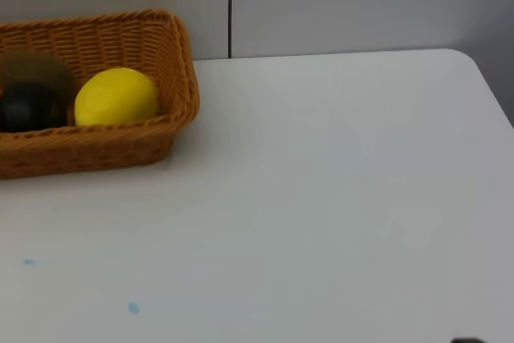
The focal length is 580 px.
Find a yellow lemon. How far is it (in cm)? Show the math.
Location: (116, 98)
Opposite edges: (77, 97), (158, 95)
Size in pixels = √((158 - 77)² + (97 - 95)²) = 81 px
True size ≈ 7.4 cm
Depth = focal length × true size / size in pixels = 580 × 7.4 / 81 = 53.0 cm
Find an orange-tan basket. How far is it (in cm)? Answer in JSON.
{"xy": [41, 150], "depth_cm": 48.8}
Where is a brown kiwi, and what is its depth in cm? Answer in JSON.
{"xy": [37, 67], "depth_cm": 57.7}
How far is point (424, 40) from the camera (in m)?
0.663
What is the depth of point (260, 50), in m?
0.670
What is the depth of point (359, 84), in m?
0.634
